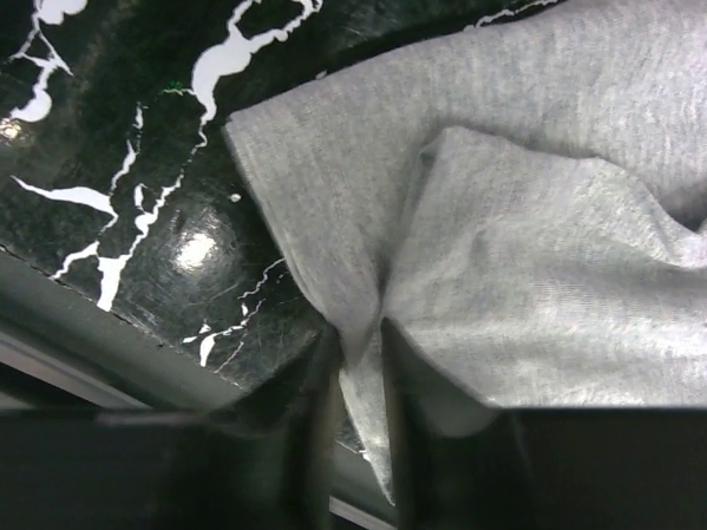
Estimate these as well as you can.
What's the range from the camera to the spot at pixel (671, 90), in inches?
4.7 inches

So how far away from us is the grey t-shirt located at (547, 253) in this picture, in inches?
5.3 inches

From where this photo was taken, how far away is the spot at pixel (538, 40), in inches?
4.2 inches

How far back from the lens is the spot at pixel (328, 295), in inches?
5.3 inches

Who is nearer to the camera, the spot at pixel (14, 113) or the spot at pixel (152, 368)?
The spot at pixel (14, 113)

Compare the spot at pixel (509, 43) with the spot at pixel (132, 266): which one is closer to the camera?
The spot at pixel (509, 43)

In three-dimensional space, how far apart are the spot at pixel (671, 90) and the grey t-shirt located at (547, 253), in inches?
2.1 inches

